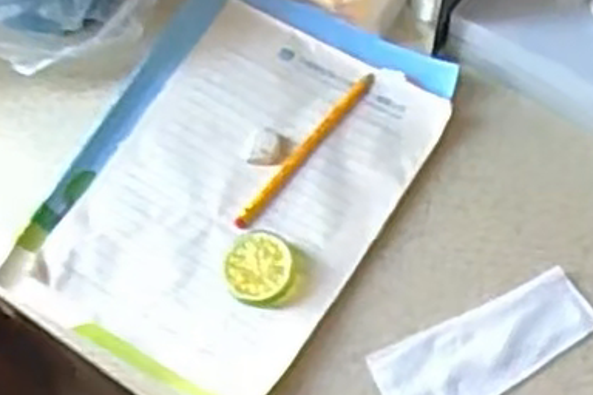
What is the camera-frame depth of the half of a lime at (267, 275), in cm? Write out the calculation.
Opposite edges: (222, 270), (301, 270)
Real size across the view ~ 5.1 cm
Size in pixels = 301 - 222 = 79 px
Focal length ~ 1020 px
Depth = focal length * real size / size in pixels = 1020 * 5.1 / 79 = 65.8 cm
